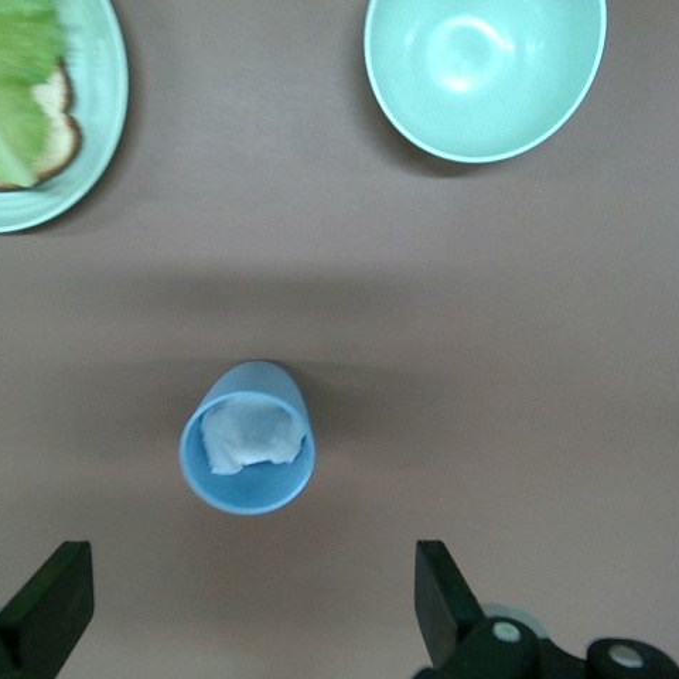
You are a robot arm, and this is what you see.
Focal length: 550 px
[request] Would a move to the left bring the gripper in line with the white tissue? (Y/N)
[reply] Y.
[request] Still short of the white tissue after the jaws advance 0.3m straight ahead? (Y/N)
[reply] N.
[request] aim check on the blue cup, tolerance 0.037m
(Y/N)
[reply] N.
